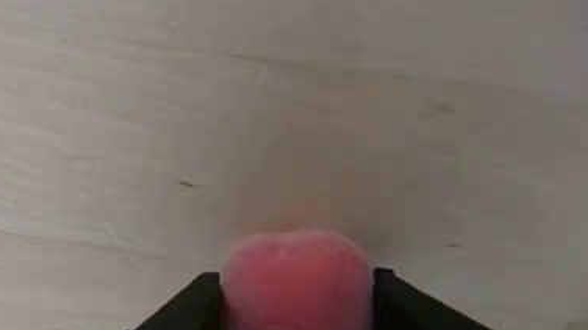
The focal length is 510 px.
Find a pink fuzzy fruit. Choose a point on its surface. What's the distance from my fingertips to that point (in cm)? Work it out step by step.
Where the fingertips would meet: at (292, 292), depth ≈ 10.9 cm
Pink fuzzy fruit: at (296, 276), depth ≈ 9.5 cm
Ahead = object depth - fingertip depth = 9.5 - 10.9 = -1.4 cm
Right of the fingertips ≈ -0.1 cm
Down from the fingertips ≈ -0.5 cm
Total distance = √(ahead² + right² + down²) = √((-1.4)² + (-0.1)² + (-0.5)²) = 1.5 cm
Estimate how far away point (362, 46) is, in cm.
10.5
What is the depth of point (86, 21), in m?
0.107
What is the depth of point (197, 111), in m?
0.112
